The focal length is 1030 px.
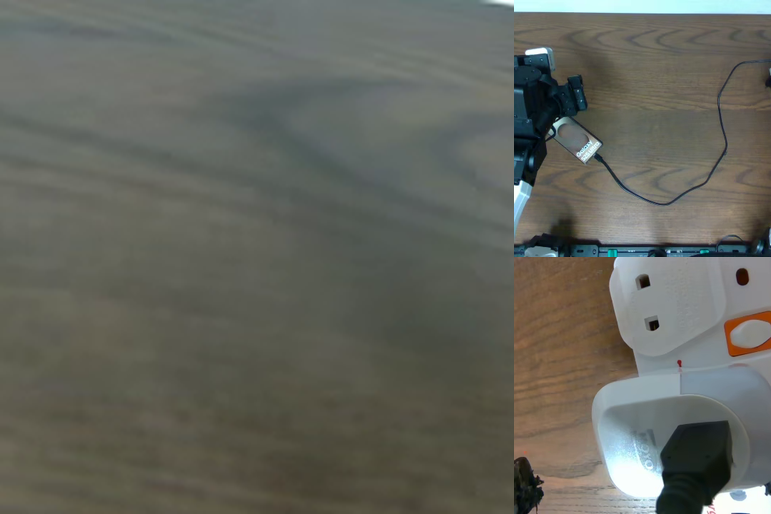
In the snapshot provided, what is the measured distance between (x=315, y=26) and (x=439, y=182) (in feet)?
0.35

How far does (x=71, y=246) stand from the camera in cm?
45.4

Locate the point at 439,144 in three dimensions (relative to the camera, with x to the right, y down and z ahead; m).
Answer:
(0.087, -0.053, 0.486)

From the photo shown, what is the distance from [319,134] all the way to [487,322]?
0.397ft

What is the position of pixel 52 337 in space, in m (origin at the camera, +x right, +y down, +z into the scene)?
(-0.077, 0.033, 0.430)

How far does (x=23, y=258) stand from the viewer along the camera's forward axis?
0.45 m

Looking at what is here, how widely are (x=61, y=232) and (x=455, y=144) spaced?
180 millimetres

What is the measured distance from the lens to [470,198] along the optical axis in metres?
0.47

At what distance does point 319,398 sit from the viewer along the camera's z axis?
413 millimetres

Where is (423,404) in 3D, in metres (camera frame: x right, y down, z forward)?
(0.068, 0.059, 0.412)

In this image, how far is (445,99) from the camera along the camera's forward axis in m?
0.50

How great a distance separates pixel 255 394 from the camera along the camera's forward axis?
0.41 m

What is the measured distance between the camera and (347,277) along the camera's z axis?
445 mm

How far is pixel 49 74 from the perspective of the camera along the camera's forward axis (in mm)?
506

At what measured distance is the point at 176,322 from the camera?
433 millimetres
